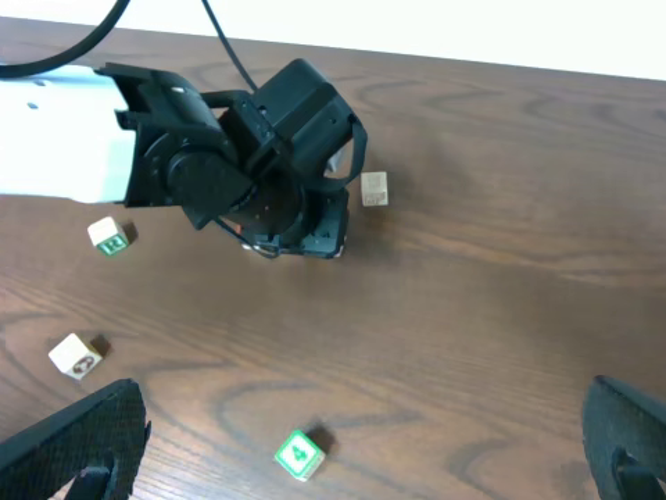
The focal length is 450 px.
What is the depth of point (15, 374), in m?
0.481
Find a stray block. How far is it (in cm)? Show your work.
Location: (106, 231)
Endpoints: (100, 221), (116, 254)
Span in pixels = sqrt((116 - 100)**2 + (254 - 221)**2) = 37 px
Physical span ~ 4.3 cm
Depth = focal length * physical span / span in pixels = 450 * 4.3 / 37 = 52.3 cm
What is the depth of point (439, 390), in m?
0.432
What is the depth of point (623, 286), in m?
0.468
